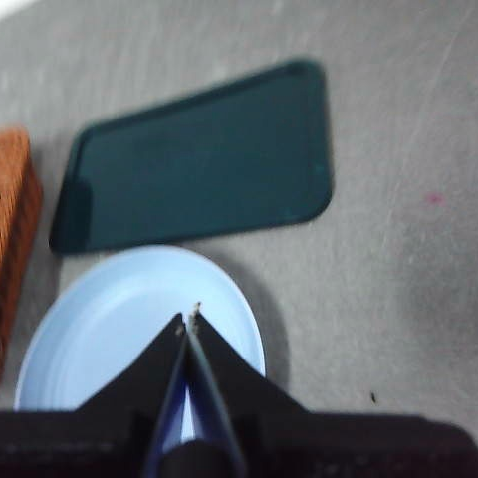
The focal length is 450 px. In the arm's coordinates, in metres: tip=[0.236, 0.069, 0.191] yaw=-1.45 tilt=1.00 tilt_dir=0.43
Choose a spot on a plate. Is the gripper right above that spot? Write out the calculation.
Plate: pixel (121, 330)
Spot straight below the gripper: (319, 441)
Offset right in the picture: about -0.144 m
Offset up in the picture: about 0.089 m
Picture right, in the arm's axes = (cos(yaw), sin(yaw)) = (cos(-1.45), sin(-1.45)) = (0.121, -0.993)
Picture up, in the arm's axes = (-sin(yaw), cos(yaw)) = (0.993, 0.121)
Move = offset right * picture right + offset up * picture up = -0.144 * (0.121, -0.993) + 0.089 * (0.993, 0.121) = (0.071, 0.154) m
Target = tip + move = (0.236, 0.069) + (0.071, 0.154) = (0.307, 0.223) m
Distance to move = sqrt(0.071^2 + 0.154^2) = 0.170 m
Lined up (within 0.02 m)? 0.170 >= 0.02, so no
